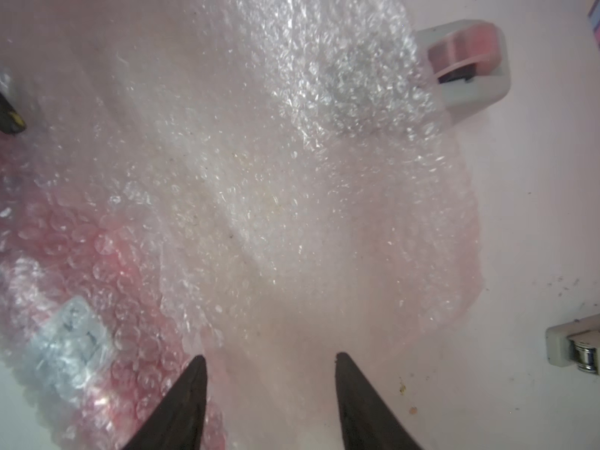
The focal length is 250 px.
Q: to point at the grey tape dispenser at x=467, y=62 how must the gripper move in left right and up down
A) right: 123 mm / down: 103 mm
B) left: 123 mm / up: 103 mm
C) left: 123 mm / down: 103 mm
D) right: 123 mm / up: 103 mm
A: D)
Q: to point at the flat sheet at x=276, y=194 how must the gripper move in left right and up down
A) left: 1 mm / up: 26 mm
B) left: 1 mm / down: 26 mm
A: A)
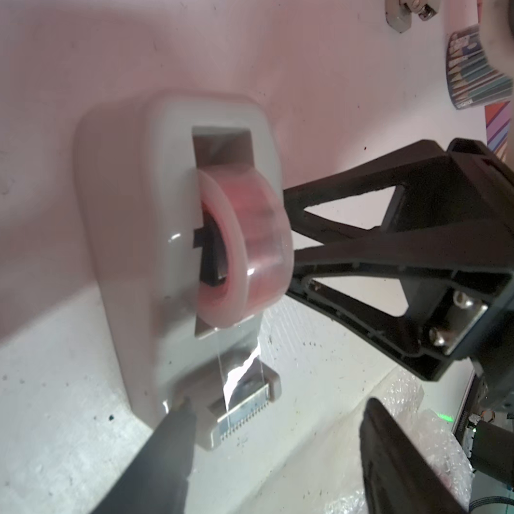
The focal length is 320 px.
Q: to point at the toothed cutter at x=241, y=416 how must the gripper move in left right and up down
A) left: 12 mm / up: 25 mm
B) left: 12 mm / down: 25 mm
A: B)
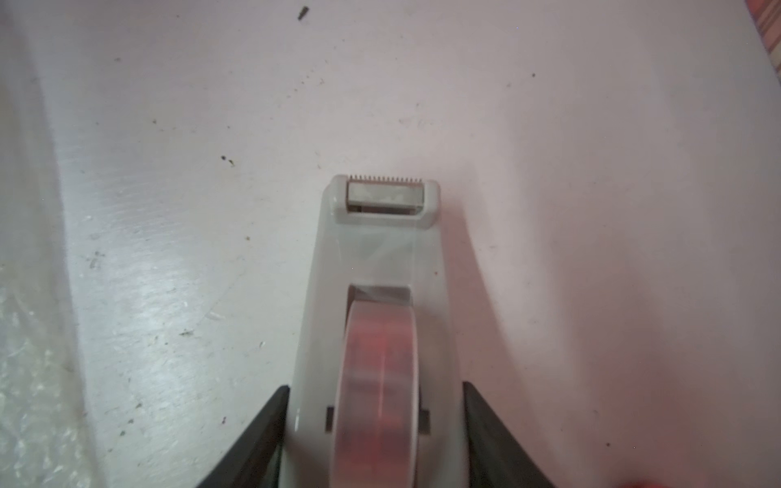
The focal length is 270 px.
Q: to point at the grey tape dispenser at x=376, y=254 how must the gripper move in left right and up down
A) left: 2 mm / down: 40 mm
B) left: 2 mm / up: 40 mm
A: B)
